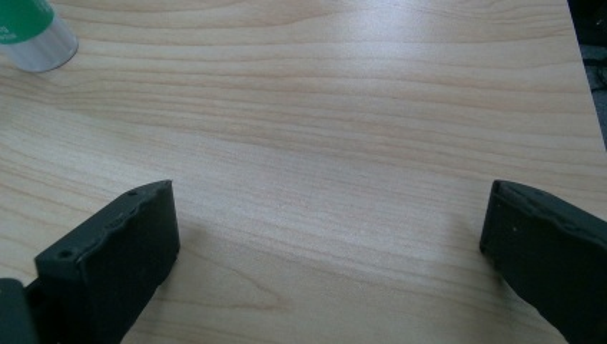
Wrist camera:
Seen from the camera, pixel (x=151, y=273) lies at a depth of 7.2 centimetres.
Along the camera's viewing axis, the glue stick at (x=33, y=33) is 11.9 centimetres out.
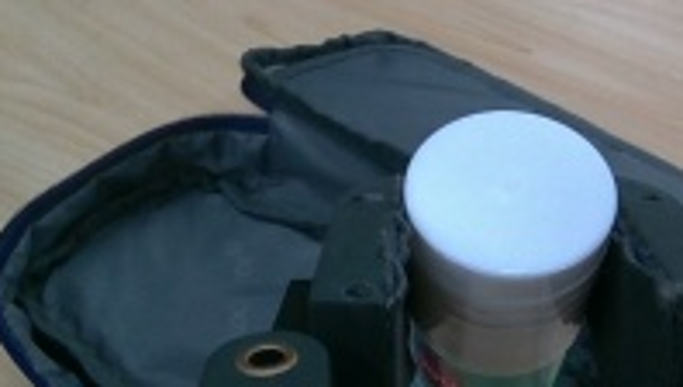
Seen from the camera, pixel (x=474, y=385) lies at a depth of 10.3 centimetres.
Along the camera's viewing axis, pixel (x=443, y=367) is 10.3 centimetres out.
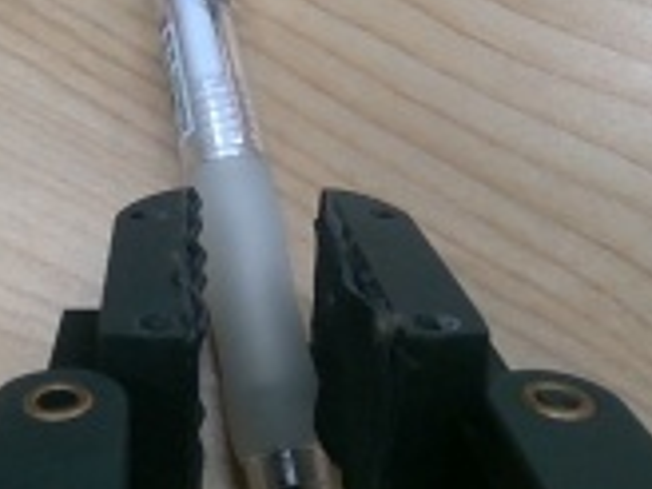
Seen from the camera, the pen at (x=200, y=113) lies at a depth of 10.1 centimetres.
Along the camera's viewing axis, pixel (x=212, y=459) is 9.0 centimetres out.
